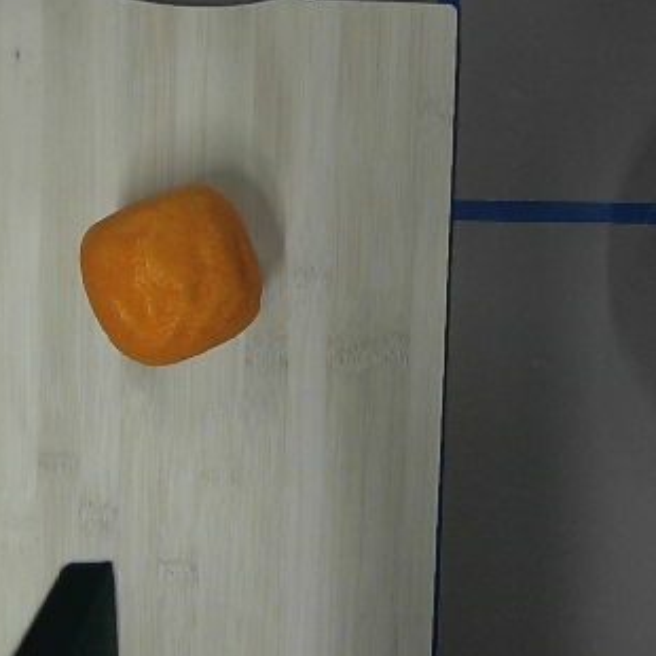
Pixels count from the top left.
Query: How wide must the gripper open to fit around the orange at (168,263)? (in mm)
Result: 70
